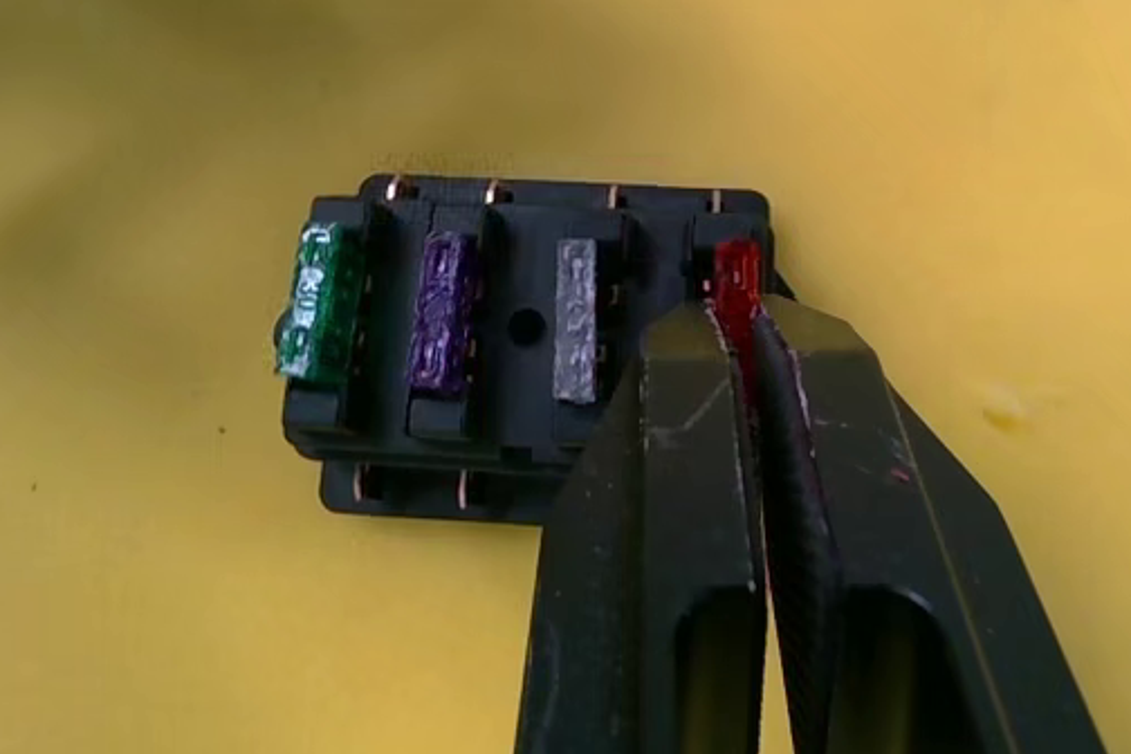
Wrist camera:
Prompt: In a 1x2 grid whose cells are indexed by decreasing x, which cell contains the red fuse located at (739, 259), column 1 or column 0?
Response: column 0

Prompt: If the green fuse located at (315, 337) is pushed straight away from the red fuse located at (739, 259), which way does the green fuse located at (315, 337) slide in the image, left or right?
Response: left

